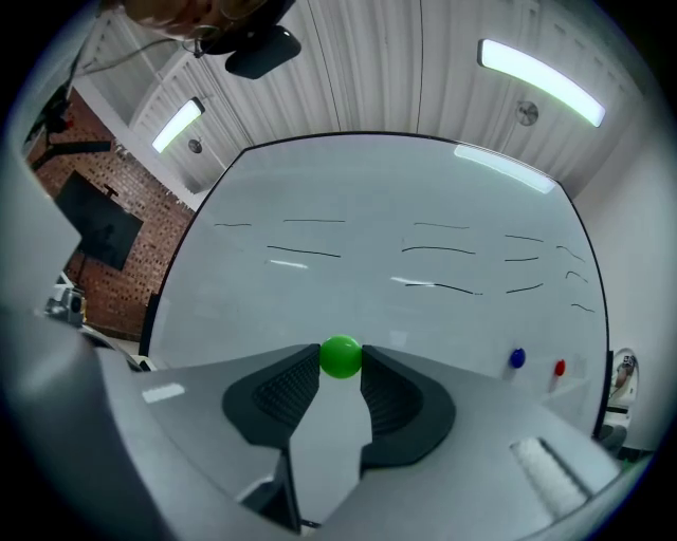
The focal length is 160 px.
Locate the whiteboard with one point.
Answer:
[402, 297]

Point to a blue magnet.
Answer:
[517, 358]

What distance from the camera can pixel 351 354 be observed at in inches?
3.80

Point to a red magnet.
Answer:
(560,369)

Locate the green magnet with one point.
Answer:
(341, 356)

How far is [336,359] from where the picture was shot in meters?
0.10
